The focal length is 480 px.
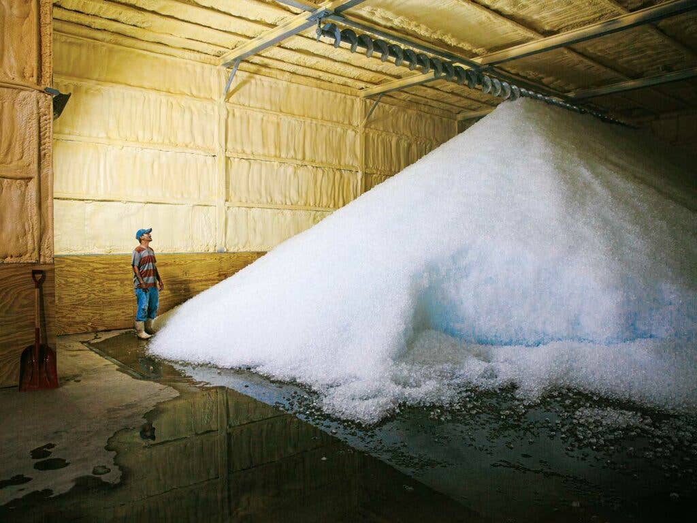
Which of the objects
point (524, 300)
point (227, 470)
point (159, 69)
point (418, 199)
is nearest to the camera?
point (227, 470)

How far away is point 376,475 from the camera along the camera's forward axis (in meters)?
2.15

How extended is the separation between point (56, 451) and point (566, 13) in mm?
6104

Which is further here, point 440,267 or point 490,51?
point 490,51

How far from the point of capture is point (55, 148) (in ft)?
17.8

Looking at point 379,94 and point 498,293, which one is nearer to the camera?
point 498,293

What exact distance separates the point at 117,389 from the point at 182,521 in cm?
184

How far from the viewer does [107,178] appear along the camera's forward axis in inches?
227

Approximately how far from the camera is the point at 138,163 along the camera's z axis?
6.01m

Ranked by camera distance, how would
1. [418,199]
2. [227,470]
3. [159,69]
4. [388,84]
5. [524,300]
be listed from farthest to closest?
[388,84] → [159,69] → [418,199] → [524,300] → [227,470]

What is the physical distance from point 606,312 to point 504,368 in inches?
37.1

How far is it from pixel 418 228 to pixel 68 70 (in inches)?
175

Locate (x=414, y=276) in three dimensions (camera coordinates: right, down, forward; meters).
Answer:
(0.55, 0.12, 3.95)

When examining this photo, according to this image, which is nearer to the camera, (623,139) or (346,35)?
(346,35)

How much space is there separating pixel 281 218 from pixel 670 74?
6.27 metres

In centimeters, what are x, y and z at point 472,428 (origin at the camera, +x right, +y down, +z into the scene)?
(69, 93, 265)

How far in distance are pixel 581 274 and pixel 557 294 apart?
0.82 feet

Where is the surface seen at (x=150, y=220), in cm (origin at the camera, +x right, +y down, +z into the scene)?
(-255, -52, 615)

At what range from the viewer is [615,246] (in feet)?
13.3

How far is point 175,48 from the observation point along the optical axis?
618 cm

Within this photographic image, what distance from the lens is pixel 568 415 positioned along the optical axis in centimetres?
280

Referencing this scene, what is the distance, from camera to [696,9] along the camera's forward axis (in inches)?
206

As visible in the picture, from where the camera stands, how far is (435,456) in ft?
7.66
